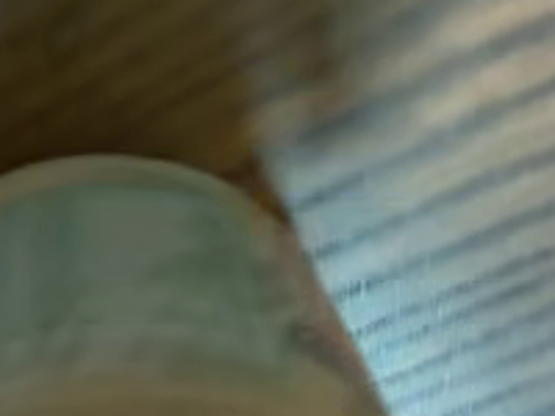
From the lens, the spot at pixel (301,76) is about 12.5 cm away.
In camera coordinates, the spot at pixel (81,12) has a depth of 11.5 cm.
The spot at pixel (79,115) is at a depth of 12.1 cm.
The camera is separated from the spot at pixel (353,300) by 14.3 cm.
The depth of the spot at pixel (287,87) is 12.5 cm.
